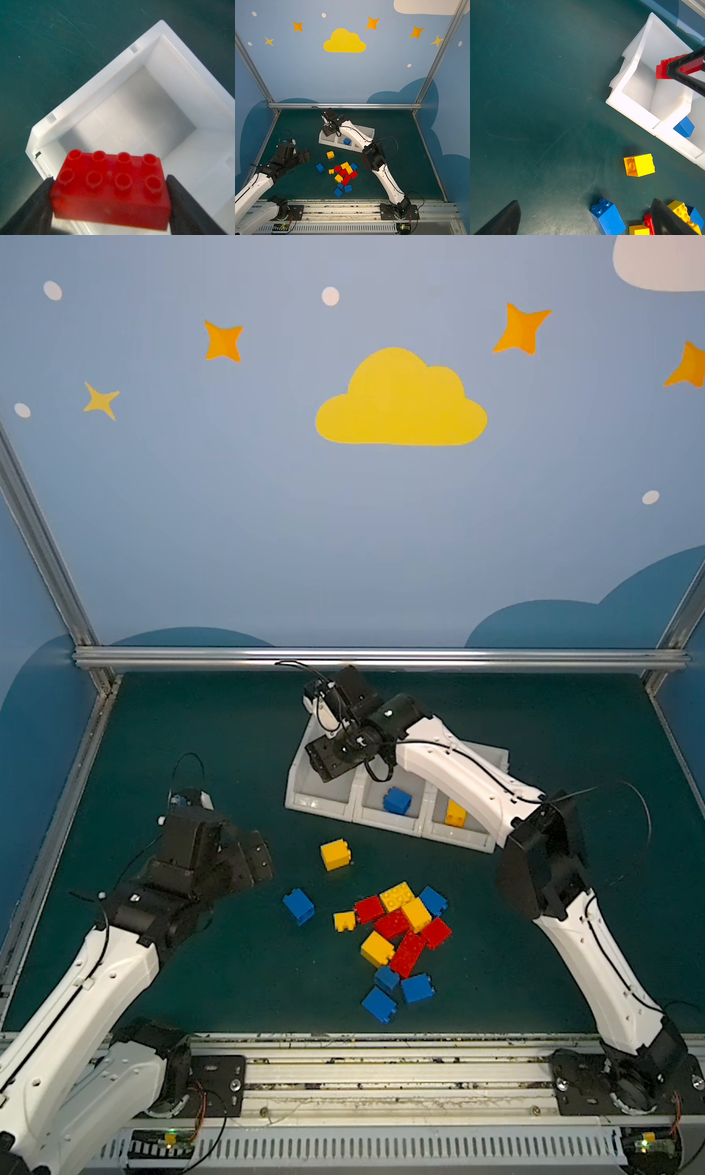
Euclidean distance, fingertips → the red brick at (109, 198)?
Around 1.8 centimetres to the red brick at (109, 198).

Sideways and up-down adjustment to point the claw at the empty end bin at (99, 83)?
The move is 0.5 centimetres left and 4.1 centimetres up.

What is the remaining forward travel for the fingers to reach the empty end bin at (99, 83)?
About 6.6 centimetres.

